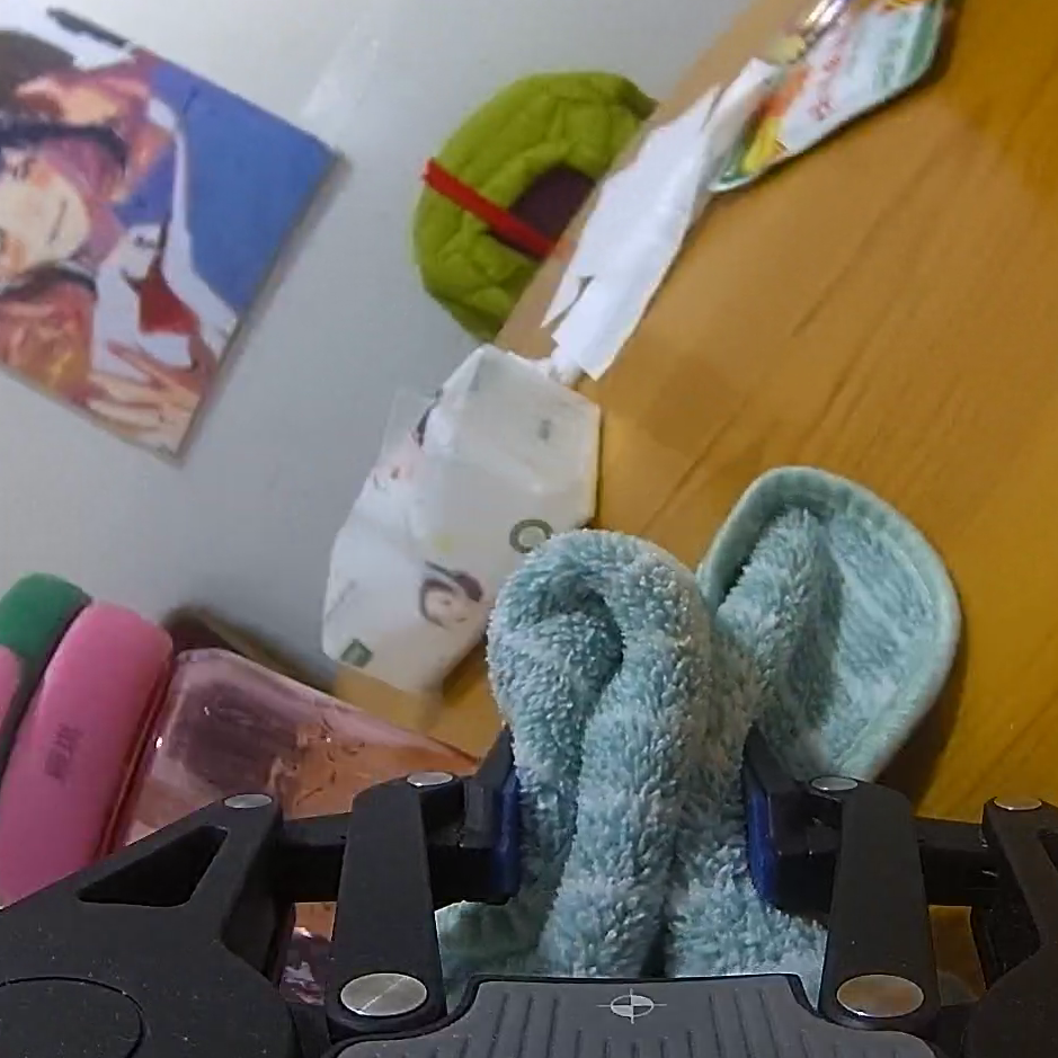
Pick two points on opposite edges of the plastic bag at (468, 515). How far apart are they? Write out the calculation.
True size ≈ 16.8 cm
Opposite edges: (391, 684), (537, 367)
Size in the image = √((537 − 391)² + (684 − 367)²) = 349 px
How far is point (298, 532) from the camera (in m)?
1.609
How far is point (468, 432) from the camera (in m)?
0.332
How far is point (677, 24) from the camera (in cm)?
140.6
